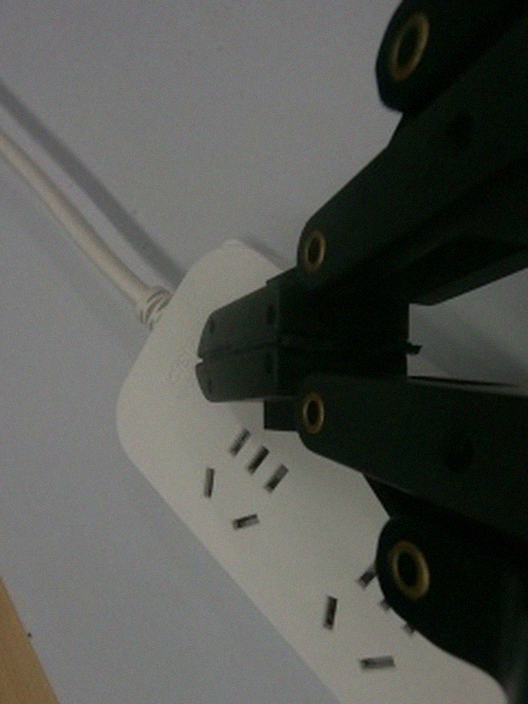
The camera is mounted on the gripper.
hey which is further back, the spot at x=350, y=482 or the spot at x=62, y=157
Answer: The spot at x=62, y=157.
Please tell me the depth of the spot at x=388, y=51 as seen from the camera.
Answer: 68 millimeters.
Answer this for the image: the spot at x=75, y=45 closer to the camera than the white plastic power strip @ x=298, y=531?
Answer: Nope.
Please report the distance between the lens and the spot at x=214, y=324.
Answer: 108 millimeters.
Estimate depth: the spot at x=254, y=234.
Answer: 157 millimeters.
